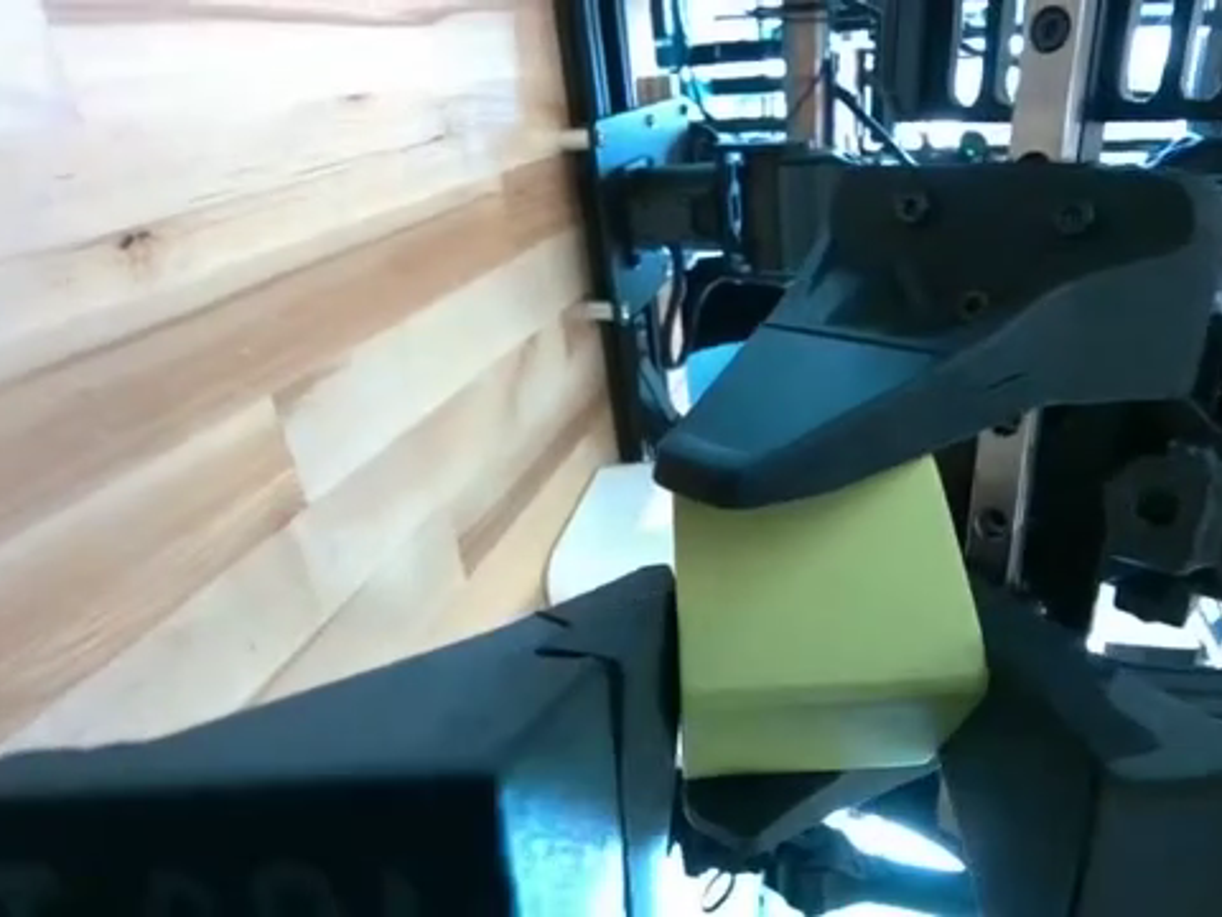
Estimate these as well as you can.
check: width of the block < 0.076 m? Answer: Yep.
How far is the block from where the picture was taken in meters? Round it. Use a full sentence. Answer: The distance from the camera to the block comes out to 0.09 m.
